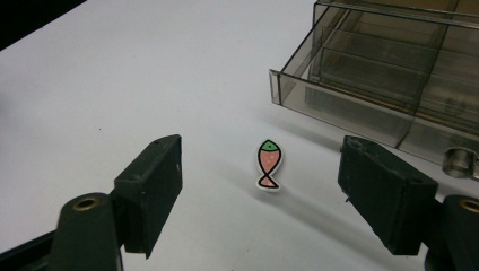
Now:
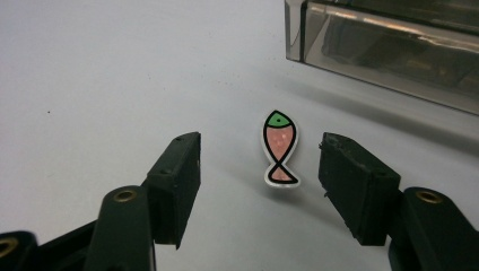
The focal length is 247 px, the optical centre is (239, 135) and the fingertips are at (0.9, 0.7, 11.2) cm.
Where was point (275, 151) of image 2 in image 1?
[265, 166]
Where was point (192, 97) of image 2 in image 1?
[208, 126]
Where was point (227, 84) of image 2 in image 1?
[235, 119]
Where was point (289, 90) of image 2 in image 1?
[279, 127]
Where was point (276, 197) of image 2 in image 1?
[262, 198]
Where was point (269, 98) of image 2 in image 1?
[264, 131]
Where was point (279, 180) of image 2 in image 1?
[266, 185]
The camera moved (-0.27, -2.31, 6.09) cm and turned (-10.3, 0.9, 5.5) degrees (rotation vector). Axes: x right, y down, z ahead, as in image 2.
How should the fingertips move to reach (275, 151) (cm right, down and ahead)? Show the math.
In image 1: (265, 166)
Lens distortion: small
With the camera's turn undone = (265, 166) rotated by (10.3, -0.9, -5.5) degrees = (262, 119)
Disparity in y = 119 − 151 = -32 px
Pixels from centre = 119 − 135 = -16 px
Depth = (focal length × move down − pixels from centre × move ahead) / disparity = (247 × (-2.31) − (-16) × 6.09) / (-32) = (-570.57 − (-97.44)) / (-32) = -473.13 / (-32) = 14.8 cm
Right of the camera = (x − centre x) × depth / focal length = (275 − 239) × 14.8 / 247 = 2.2 cm
Down from the camera = (y − centre y) × depth / focal length = (151 − 135) × 14.8 / 247 = 1.0 cm
Offset = (right, down, depth) − fingertips = (2.2, 1.0, 14.8) − (0.9, 0.7, 11.2) = (1.3, 0.3, 3.6) cm
Is that point where the fingertips would close? no
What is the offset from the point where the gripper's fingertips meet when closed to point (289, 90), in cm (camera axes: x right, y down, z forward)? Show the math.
In image 1: (279, 127)
Lens distortion: small
With the camera's turn undone = (279, 127) rotated by (10.3, -0.9, -5.5) degrees = (273, 78)
Disparity in x = 273 − 289 = -16 px
Pixels from centre = 273 − 239 = 34 px
Depth = (focal length × move right − pixels from centre × move ahead) / disparity = (247 × (-0.27) − 34 × 6.09) / (-16) = (-66.69 − 207.06) / (-16) = -273.75 / (-16) = 17.1 cm
Right of the camera = (x − centre x) × depth / focal length = (289 − 239) × 17.1 / 247 = 3.5 cm
Down from the camera = (y − centre y) × depth / focal length = (90 − 135) × 17.1 / 247 = -3.1 cm
Offset = (right, down, depth) − fingertips = (3.5, -3.1, 17.1) − (0.9, 0.7, 11.2) = (2.6, -3.8, 5.9) cm
Is that point where the fingertips would close? no
